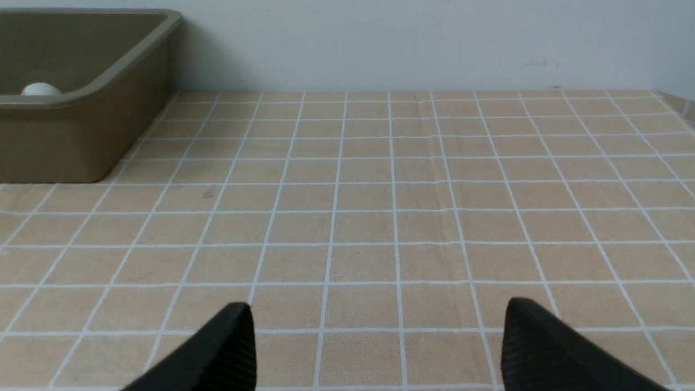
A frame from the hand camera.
Find the depth of the box @ 78,135.
Seen from the camera, the box @ 78,135 lies at a depth of 15.9 inches.
how far is the box @ 78,135 from the spot at pixel 597,135 in real life
The distance from the spot at pixel 597,135 to the box @ 78,135 is 18.0 inches.
What's the camera's distance to the spot at pixel 385,226?
From where the picture was taken, the spot at pixel 385,226 is about 15.0 inches away.
Where along the depth axis is the spot at pixel 455,101, counting from the camera?
Seen from the camera, the spot at pixel 455,101 lies at a depth of 21.8 inches.
Say the depth of the spot at pixel 289,319.
Relative to the camera, the spot at pixel 289,319 sits at a depth of 12.2 inches.
Taking 44 inches as the threshold, is the spot at pixel 357,22 beyond it from the camera?
no
